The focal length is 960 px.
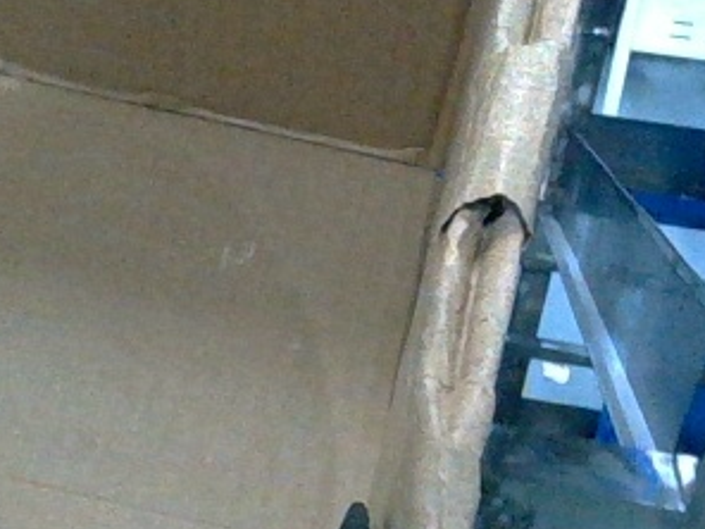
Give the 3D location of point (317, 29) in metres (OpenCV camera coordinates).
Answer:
(-0.011, -0.070, 0.289)

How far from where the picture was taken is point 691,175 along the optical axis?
0.975m

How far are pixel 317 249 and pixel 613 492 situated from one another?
0.569 ft

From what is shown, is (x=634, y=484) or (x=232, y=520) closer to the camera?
(x=232, y=520)

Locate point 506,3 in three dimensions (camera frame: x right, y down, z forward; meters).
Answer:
(0.017, -0.029, 0.109)

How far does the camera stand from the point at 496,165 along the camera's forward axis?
0.091 m

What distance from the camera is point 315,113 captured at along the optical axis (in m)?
0.321

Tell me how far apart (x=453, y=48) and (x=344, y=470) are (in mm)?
125

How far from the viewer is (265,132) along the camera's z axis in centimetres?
33.2

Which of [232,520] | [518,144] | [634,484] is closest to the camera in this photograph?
[518,144]

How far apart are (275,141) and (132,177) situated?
50 millimetres

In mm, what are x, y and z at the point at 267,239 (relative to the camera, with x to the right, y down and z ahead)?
(-28, -8, 309)

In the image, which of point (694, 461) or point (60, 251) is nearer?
point (60, 251)

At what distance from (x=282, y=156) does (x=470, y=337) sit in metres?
0.252

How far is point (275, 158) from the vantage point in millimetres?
327

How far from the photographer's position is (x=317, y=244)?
1.014 ft

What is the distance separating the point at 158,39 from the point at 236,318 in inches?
3.68

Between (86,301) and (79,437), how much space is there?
0.046 m

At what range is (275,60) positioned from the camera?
0.305 metres

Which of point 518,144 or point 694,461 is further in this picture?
point 694,461

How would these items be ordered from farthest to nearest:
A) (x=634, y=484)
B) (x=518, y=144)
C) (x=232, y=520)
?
(x=634, y=484)
(x=232, y=520)
(x=518, y=144)

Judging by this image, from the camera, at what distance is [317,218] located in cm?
31.5

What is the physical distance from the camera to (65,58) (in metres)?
0.324
